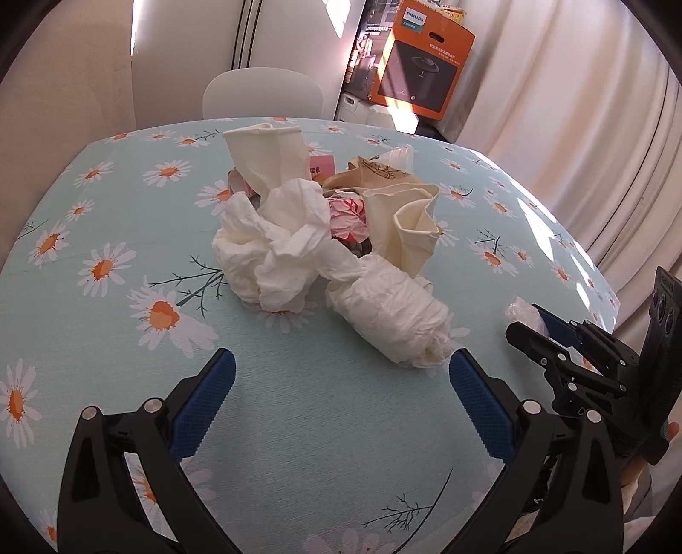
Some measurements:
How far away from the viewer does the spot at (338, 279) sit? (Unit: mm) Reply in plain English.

The spot at (338, 279) sits 132mm from the camera.

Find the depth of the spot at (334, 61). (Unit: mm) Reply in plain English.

The camera sees the spot at (334, 61) at a depth of 907mm.

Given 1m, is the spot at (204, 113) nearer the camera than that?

yes

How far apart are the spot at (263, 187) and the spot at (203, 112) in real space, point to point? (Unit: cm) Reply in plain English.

Taking depth into account, the spot at (263, 187) and the spot at (203, 112) are 73.0cm apart.

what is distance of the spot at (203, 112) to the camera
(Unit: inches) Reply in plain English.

The range from the camera to the spot at (203, 112) is 23.7in.

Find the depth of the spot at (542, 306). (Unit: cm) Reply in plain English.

The spot at (542, 306) appears at a camera distance of 22.6cm.

